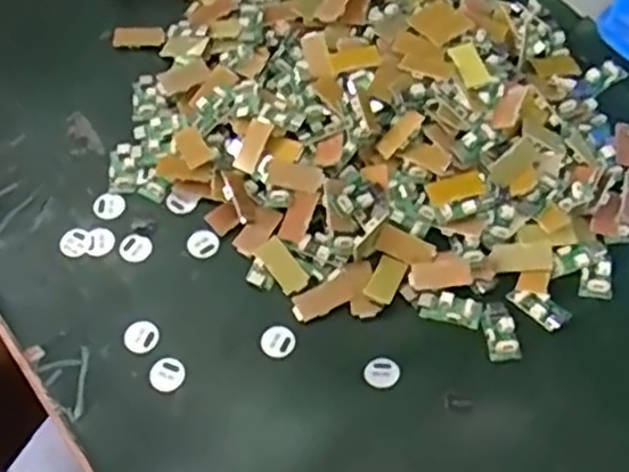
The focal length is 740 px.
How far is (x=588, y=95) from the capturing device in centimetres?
46.7

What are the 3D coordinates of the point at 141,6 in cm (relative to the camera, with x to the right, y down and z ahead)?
(-11.9, -15.8, 50.9)

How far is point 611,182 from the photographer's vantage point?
41.8cm

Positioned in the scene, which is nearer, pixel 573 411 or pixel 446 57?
pixel 573 411

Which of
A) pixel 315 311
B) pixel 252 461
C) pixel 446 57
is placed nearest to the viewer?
pixel 252 461

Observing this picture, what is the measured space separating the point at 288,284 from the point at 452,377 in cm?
9.7

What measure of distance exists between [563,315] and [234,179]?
0.191 metres

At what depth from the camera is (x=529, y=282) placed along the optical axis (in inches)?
15.52

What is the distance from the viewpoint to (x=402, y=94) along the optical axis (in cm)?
42.8

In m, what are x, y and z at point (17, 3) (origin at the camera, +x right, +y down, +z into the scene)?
(-0.199, -0.156, 0.495)

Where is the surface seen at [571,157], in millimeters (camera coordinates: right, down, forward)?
(150, -46, 434)

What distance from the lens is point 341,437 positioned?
13.93 inches

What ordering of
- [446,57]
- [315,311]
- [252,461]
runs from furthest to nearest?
1. [446,57]
2. [315,311]
3. [252,461]

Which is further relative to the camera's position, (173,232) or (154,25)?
(154,25)

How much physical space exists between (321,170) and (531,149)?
0.123m

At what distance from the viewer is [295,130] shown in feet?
1.391

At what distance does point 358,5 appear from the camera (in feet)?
1.546

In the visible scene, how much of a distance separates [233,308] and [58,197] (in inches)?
4.75

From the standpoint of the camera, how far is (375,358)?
371 millimetres

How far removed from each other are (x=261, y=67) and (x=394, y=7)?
97 millimetres

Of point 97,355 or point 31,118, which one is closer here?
point 97,355

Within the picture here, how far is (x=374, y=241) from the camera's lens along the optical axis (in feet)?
1.324

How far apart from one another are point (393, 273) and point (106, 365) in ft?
0.509
